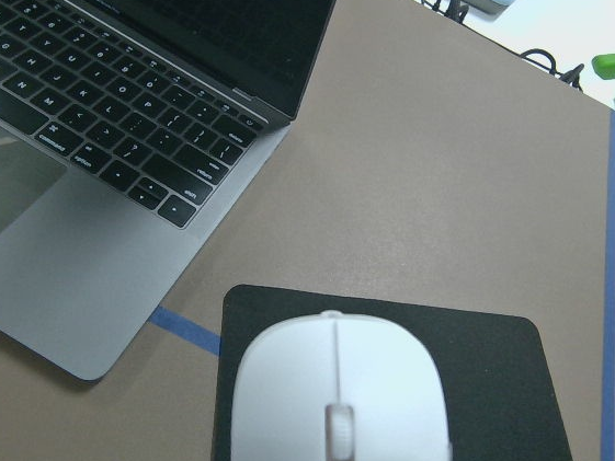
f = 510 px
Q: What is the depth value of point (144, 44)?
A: about 34.9 cm
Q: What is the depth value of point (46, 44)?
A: about 32.4 cm
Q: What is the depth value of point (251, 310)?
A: about 28.2 cm
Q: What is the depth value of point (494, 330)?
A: about 32.7 cm
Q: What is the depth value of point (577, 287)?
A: about 37.2 cm
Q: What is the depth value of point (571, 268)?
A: about 37.9 cm
